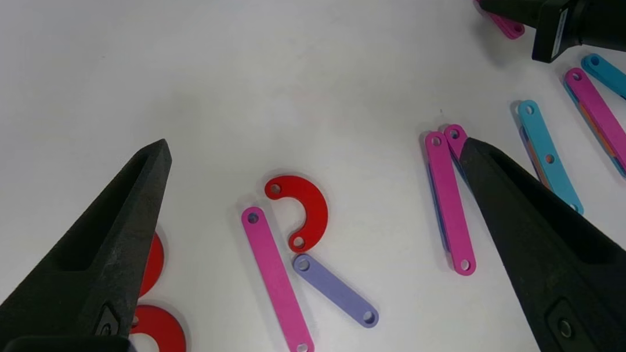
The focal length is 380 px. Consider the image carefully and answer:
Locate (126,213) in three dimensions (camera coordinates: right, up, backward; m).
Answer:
(-0.045, -0.009, -0.088)

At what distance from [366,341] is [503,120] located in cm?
24.5

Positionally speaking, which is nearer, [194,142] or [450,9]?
[194,142]

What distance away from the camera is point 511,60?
386 mm

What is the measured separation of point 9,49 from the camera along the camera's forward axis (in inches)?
12.25

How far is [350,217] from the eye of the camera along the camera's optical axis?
337mm

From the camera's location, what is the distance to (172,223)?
12.25 inches

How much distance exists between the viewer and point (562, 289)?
83 millimetres

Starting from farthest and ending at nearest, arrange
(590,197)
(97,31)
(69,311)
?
(590,197) > (97,31) > (69,311)

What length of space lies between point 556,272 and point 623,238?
0.384 m

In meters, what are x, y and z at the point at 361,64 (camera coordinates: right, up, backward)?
(0.046, 0.107, -0.359)

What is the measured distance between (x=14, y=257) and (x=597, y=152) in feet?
1.772

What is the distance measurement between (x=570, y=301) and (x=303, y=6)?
34.3cm

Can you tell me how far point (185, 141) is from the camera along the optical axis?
322mm

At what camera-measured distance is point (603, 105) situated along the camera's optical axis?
0.382 m

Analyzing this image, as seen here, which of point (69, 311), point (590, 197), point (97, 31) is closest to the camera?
point (69, 311)

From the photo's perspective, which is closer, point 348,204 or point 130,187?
point 130,187

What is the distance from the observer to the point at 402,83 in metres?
0.363

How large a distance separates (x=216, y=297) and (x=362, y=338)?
0.129 m

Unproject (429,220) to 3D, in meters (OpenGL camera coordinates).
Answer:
(0.105, -0.040, -0.349)

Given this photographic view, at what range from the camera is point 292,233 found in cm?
32.7

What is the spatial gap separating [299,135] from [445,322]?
0.209m
